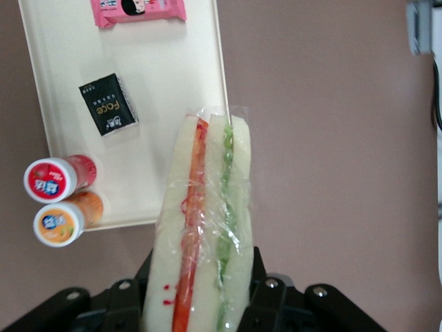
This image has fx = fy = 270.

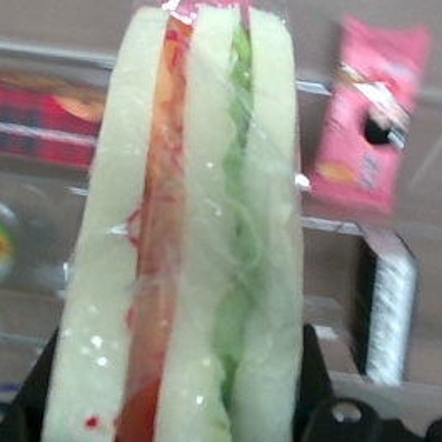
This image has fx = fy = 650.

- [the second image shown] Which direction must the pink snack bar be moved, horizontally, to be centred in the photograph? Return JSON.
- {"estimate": "left"}
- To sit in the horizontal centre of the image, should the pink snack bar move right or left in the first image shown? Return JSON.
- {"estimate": "right"}
